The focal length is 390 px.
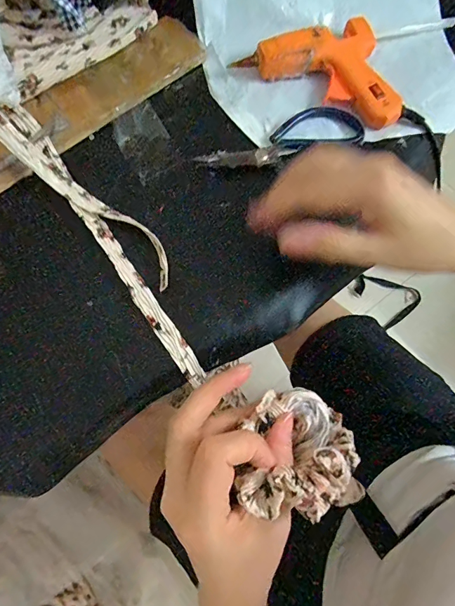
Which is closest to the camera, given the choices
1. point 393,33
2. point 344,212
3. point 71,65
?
point 344,212

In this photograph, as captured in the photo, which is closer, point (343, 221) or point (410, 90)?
point (343, 221)

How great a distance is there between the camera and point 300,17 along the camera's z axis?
0.389 meters

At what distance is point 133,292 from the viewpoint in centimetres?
31.4

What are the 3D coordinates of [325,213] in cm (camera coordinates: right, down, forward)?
(6.2, -5.7, 24.7)

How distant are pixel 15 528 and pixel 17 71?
0.614m

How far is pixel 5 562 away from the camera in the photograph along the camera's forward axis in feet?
1.865

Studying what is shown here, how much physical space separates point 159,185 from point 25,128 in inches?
4.81

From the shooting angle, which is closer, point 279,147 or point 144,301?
point 144,301

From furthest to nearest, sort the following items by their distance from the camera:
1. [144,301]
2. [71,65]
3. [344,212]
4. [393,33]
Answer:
1. [393,33]
2. [71,65]
3. [144,301]
4. [344,212]

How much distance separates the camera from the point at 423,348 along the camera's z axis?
3.689 feet

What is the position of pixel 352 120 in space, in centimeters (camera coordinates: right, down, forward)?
(11.9, -17.3, 36.9)

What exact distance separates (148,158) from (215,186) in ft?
0.222

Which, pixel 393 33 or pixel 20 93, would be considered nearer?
pixel 20 93

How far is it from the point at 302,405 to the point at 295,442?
0.092 ft

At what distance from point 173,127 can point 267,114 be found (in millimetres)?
90

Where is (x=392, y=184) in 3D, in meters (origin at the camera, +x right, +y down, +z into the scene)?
(0.098, -0.071, 0.233)

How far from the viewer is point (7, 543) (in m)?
0.577

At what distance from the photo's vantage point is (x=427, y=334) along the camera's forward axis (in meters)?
1.088

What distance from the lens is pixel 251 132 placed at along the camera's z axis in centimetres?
36.8

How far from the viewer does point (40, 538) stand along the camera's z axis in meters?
0.611

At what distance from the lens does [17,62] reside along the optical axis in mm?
346

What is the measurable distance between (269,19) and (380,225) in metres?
0.280
